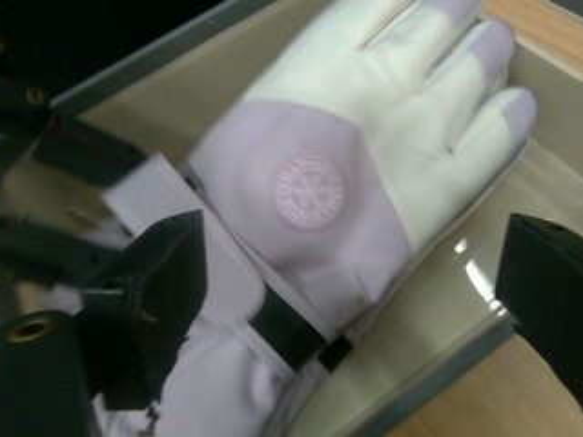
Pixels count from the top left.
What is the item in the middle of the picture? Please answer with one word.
Glove

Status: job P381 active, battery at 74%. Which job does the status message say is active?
The active job is P381.

camera to the spot at (x=463, y=308) distance pls
(Unit: millimetres)
Approximately 191 millimetres.

How far does the camera sit from the tray located at (x=472, y=264)? (Unit: millimetres)
Close to 199 millimetres.

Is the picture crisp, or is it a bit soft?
A bit soft and grainy.

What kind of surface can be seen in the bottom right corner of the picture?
It looks like a light brown surface with a wood grain.

